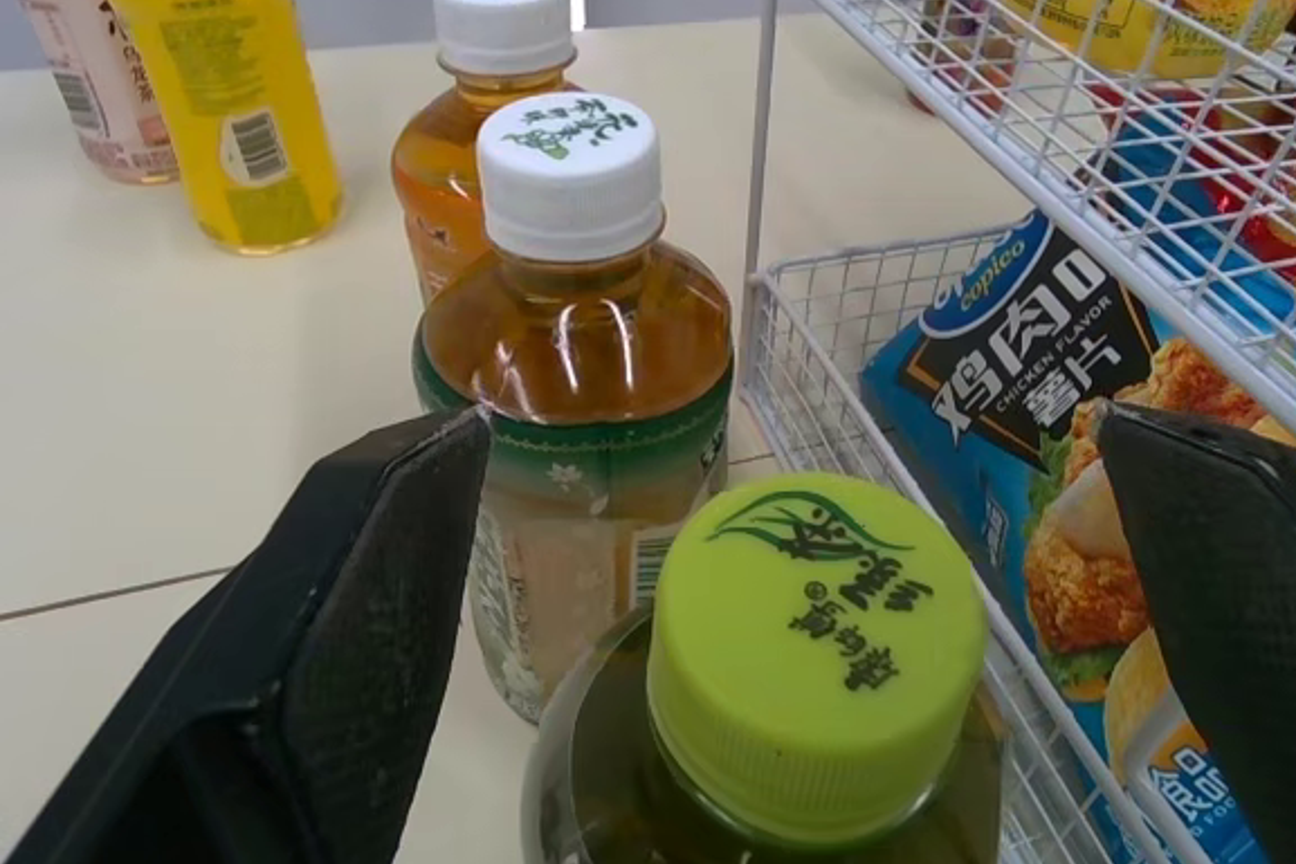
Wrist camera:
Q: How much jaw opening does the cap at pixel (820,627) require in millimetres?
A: 26mm
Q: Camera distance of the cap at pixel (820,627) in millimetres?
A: 73mm
